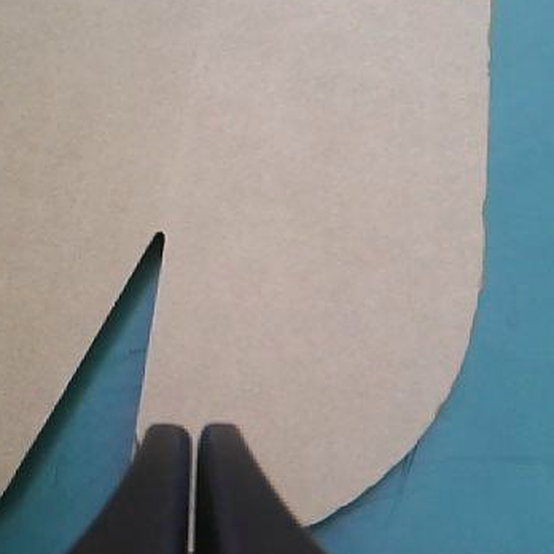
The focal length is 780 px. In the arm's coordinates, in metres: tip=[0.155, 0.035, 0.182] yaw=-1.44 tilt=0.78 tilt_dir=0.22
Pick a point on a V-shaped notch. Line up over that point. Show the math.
V-shaped notch: pixel (137, 312)
Where the gripper would land: (218, 539)
Offset right in the image ≈ -0.025 m
Offset up in the image ≈ 0.065 m
Image right, in the arm's axes = (cos(yaw), sin(yaw)) = (cos(-1.44), sin(-1.44)) = (0.130, -0.991)
Image up, in the arm's axes = (-sin(yaw), cos(yaw)) = (0.991, 0.130)
Move = offset right · image right + offset up · image up = -0.025 · (0.130, -0.991) + 0.065 · (0.991, 0.130) = (0.061, 0.033) m
New position = tip + move = (0.155, 0.035) + (0.061, 0.033) = (0.216, 0.068) m
Distance to move = √(0.061² + 0.033²) = 0.069 m
Lined up before the move (within 0.02 m)? 0.069 ≥ 0.02, so no
